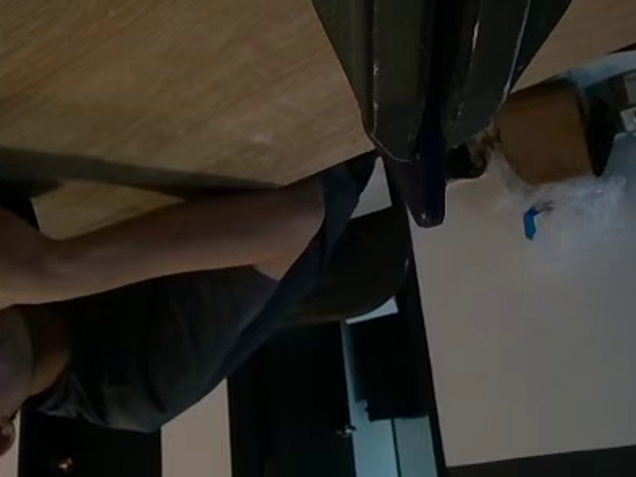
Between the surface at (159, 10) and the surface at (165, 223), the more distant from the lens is the surface at (165, 223).
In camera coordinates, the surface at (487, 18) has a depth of 6.8 centimetres.
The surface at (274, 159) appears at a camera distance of 55.0 centimetres.
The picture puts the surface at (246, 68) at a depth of 40.9 centimetres.
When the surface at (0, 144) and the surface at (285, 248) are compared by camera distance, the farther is the surface at (285, 248).
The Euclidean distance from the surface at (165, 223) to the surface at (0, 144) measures 14.0 centimetres.
